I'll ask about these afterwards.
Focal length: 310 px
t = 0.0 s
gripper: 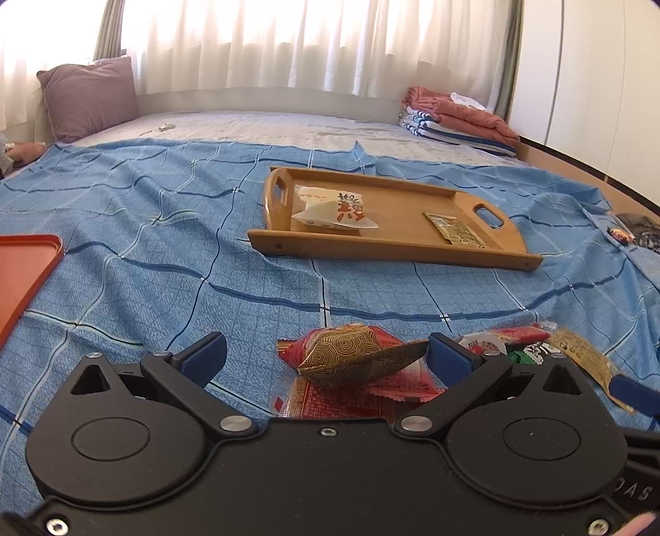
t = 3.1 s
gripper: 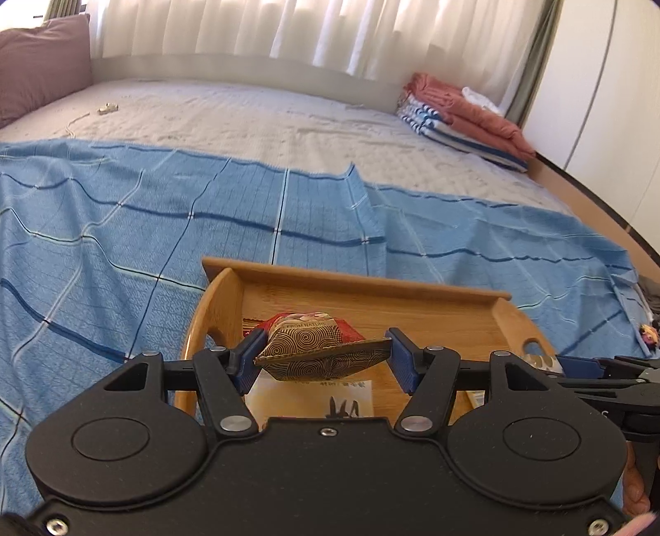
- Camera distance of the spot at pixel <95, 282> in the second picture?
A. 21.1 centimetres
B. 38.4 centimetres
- A. 21.1 centimetres
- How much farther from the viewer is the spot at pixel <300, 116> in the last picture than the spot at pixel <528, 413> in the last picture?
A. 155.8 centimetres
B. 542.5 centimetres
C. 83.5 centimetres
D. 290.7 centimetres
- C. 83.5 centimetres
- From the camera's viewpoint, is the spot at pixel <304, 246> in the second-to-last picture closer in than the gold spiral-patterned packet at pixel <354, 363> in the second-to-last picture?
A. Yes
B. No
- B. No
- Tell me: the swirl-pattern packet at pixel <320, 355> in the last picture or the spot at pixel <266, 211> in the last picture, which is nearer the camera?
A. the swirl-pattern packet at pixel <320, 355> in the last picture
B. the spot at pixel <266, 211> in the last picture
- A. the swirl-pattern packet at pixel <320, 355> in the last picture
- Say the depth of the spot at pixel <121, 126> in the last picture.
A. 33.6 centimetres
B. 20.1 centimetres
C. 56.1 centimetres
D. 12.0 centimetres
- C. 56.1 centimetres
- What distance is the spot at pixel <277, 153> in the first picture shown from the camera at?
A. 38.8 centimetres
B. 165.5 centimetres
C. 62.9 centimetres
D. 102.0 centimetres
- C. 62.9 centimetres
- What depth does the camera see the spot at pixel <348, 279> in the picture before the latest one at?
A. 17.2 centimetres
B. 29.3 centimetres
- B. 29.3 centimetres
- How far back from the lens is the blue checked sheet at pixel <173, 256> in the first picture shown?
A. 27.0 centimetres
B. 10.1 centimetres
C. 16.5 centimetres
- A. 27.0 centimetres
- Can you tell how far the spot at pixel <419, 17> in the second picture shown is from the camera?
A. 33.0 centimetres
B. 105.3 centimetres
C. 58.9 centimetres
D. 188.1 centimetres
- B. 105.3 centimetres
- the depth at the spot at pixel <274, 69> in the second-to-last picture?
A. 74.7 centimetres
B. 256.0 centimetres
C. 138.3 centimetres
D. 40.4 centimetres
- C. 138.3 centimetres
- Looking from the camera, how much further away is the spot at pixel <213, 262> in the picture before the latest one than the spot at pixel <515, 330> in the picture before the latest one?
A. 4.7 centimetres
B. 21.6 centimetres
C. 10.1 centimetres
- A. 4.7 centimetres
